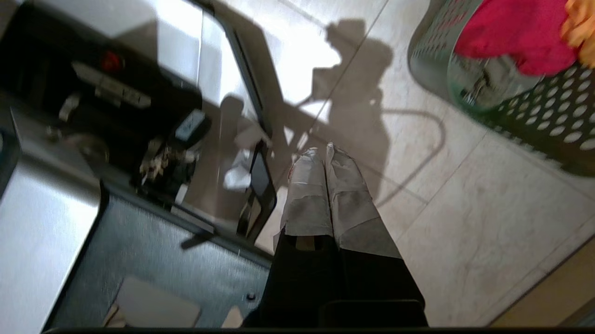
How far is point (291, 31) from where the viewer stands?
61.8cm

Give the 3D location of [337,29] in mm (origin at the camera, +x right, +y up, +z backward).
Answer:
(80, 284, -611)

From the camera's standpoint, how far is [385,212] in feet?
2.403

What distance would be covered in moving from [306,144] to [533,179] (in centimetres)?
53.0

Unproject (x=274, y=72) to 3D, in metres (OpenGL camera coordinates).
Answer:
(-0.051, 0.207, -0.644)

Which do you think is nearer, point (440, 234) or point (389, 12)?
point (389, 12)

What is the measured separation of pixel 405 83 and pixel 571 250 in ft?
1.946

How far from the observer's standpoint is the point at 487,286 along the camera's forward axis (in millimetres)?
778

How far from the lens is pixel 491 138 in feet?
2.186

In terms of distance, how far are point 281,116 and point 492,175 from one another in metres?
0.504

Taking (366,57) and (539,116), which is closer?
(539,116)

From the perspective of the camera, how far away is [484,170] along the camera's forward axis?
0.688 metres

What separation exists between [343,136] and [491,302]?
60.4 centimetres

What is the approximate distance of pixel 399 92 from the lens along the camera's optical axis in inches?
25.14

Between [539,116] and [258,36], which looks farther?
[258,36]

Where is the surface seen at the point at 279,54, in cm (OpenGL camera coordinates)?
(-4.1, 24.0, -63.3)

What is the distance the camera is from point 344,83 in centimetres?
64.0

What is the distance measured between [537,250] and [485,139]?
0.328 metres

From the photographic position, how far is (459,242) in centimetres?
74.7

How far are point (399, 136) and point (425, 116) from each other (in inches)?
2.67

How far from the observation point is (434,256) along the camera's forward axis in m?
0.763
